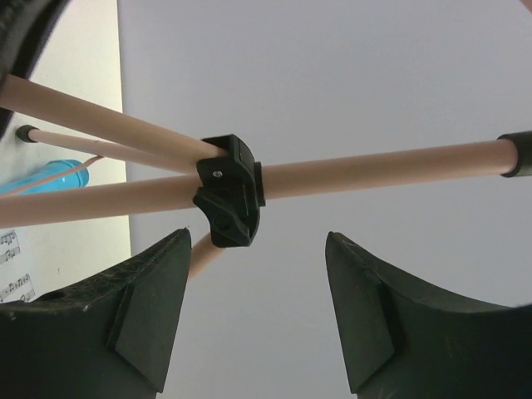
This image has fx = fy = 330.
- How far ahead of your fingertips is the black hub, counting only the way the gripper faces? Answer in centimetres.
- 2.6 cm
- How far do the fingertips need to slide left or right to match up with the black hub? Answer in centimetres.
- left: 1.5 cm
